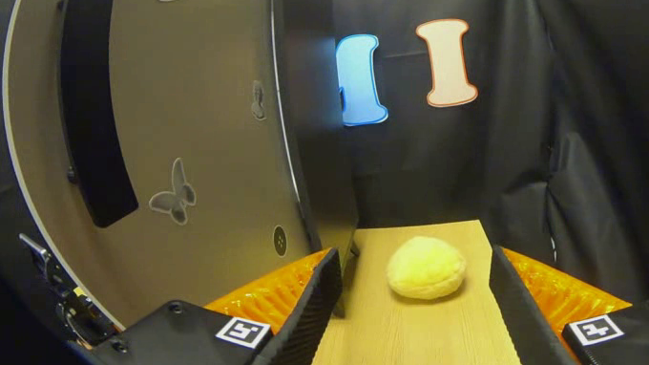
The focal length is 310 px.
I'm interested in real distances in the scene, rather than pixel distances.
[INFO] the spot at [423, 202] ↔ the spot at [280, 46] distance: 76 cm
[INFO] depth to the spot at [423, 202]: 94 cm
[INFO] the spot at [614, 196] depth from viewpoint: 50 cm
[INFO] range offset the spot at [557, 187] behind the spot at [280, 46]: 39 cm
